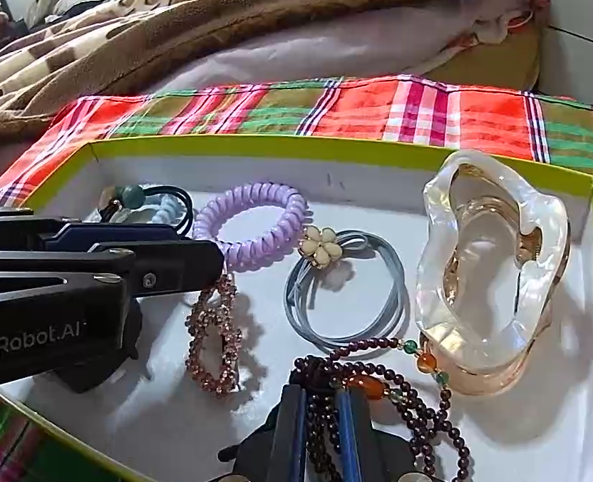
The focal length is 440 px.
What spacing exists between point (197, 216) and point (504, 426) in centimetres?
16.5

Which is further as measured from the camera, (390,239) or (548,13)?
(548,13)

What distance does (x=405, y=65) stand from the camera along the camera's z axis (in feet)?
1.888

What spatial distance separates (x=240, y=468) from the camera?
3.20 inches

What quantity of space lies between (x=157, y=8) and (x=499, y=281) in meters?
1.023

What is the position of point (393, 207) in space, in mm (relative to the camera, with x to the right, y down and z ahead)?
(43, -15, 193)

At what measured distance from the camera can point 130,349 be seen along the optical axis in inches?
6.11

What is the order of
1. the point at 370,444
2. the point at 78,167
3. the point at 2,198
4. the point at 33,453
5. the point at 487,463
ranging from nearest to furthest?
the point at 370,444, the point at 487,463, the point at 33,453, the point at 78,167, the point at 2,198

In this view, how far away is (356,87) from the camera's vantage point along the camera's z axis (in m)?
0.286

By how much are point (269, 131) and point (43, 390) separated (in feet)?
0.613

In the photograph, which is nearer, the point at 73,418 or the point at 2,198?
the point at 73,418

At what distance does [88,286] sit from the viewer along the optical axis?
90mm

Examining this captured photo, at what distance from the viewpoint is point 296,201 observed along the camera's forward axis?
0.651ft

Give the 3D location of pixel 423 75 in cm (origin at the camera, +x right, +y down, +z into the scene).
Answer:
(18.7, -25.4, 61.0)

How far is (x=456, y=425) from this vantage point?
0.120 meters

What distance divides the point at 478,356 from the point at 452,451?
34 mm

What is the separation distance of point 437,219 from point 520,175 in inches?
2.12

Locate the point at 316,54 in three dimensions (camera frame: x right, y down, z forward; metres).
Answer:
(0.022, -0.231, 0.507)

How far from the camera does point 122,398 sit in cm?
14.7

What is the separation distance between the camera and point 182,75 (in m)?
0.479

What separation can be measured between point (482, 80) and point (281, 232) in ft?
2.130

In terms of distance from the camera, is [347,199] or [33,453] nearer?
[33,453]

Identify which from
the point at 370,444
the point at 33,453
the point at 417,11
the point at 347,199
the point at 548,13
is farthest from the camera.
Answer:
the point at 548,13
